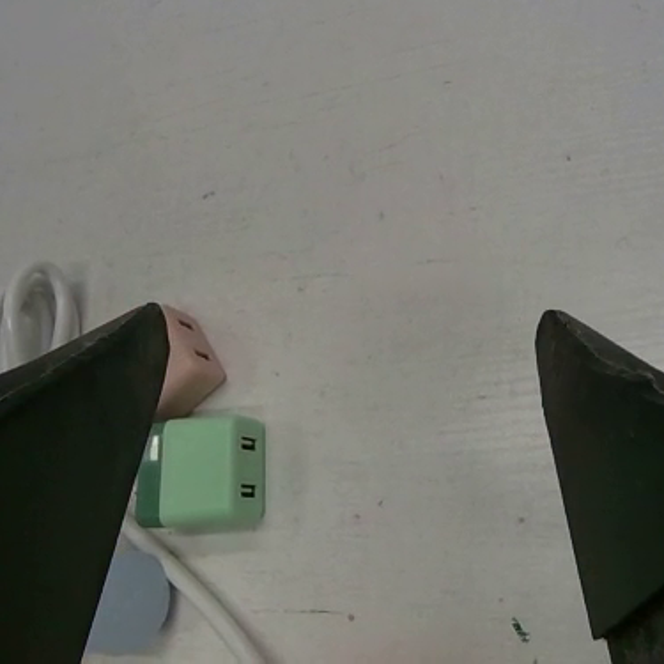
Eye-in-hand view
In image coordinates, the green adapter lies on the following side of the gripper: left.
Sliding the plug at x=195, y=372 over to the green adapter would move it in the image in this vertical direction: down.
